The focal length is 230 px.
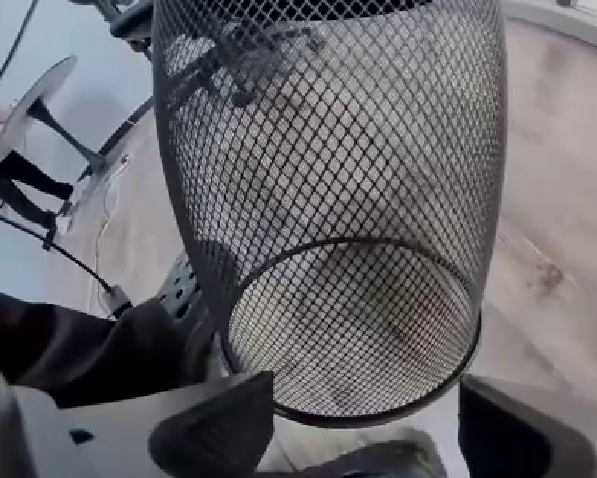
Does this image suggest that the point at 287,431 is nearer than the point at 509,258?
No

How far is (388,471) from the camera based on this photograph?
12.8cm

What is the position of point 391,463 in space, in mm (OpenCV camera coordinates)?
(67, 195, 135)

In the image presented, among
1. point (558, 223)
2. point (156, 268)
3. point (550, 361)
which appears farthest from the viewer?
point (156, 268)

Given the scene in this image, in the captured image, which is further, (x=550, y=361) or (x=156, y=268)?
(x=156, y=268)

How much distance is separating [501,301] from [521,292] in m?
0.028

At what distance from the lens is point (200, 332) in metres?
0.322

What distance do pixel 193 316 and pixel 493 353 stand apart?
378mm

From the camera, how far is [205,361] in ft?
1.058

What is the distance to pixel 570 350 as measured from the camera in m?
0.115

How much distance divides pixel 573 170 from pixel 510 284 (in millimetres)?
237

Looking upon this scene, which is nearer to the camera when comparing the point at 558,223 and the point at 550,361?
the point at 550,361

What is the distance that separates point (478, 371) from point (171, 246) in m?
0.594

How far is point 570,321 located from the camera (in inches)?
5.00

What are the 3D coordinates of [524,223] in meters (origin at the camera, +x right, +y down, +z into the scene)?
(0.278, -0.028, 0.202)

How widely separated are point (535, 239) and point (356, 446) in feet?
1.078

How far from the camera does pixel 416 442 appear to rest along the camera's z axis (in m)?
0.158

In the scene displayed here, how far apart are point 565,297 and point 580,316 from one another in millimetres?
30

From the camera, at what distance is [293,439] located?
0.222 m

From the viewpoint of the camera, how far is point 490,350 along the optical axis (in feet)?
0.547

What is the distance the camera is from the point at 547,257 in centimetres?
17.0

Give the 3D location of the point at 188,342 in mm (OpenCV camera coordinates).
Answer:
(-158, 137, 305)

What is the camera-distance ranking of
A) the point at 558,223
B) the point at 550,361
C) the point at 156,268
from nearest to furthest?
the point at 550,361 < the point at 558,223 < the point at 156,268
